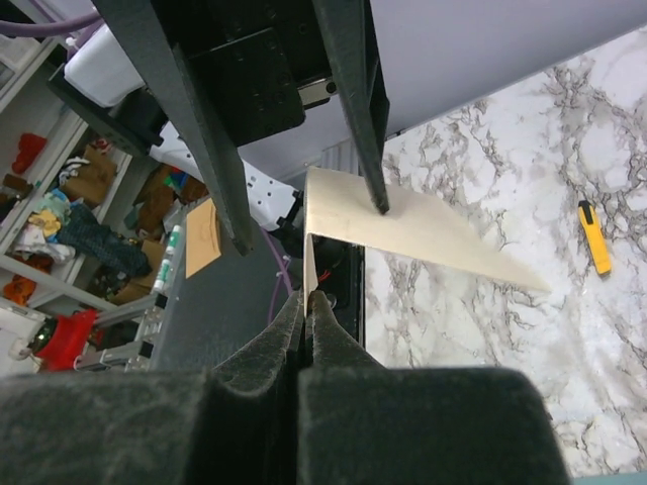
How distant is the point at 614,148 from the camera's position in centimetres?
50.3

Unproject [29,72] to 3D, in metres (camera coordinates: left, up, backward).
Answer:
(1.605, 0.936, -2.117)

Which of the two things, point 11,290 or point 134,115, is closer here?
point 134,115

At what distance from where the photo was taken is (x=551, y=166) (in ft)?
1.772

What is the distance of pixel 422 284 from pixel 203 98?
17.96 inches

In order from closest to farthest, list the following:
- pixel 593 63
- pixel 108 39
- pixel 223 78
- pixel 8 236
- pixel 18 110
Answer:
pixel 223 78 → pixel 108 39 → pixel 593 63 → pixel 8 236 → pixel 18 110

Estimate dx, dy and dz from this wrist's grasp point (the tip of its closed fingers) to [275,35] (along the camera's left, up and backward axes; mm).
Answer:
(16, 111, -22)

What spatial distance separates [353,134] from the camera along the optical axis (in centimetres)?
14.4

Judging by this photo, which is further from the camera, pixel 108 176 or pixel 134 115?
pixel 108 176

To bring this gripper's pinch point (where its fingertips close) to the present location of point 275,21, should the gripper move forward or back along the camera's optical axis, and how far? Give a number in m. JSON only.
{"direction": "forward", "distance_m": 0.019}

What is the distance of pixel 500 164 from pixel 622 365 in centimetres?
31.7

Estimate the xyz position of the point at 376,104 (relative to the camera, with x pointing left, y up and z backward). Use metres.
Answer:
(-0.024, 0.067, -0.187)

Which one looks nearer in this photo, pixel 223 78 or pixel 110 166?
pixel 223 78

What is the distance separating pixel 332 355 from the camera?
0.084 meters

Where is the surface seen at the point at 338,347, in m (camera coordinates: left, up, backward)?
(-0.003, -0.023, -0.088)

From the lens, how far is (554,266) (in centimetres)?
47.0

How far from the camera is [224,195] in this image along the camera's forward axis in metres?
0.149

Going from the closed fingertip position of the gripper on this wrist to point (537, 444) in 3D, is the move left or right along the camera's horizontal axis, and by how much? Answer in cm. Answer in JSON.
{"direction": "right", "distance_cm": 2.2}

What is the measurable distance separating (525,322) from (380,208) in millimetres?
381

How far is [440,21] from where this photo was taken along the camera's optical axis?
62.8 cm

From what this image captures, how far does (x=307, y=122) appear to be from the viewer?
2.680 feet

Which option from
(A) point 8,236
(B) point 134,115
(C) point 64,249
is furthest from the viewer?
(C) point 64,249

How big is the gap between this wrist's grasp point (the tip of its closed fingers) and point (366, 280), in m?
0.481

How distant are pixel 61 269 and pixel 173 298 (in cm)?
146.7

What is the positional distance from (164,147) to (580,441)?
0.556 meters

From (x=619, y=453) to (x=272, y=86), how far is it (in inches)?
16.74

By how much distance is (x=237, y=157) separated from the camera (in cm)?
18.7
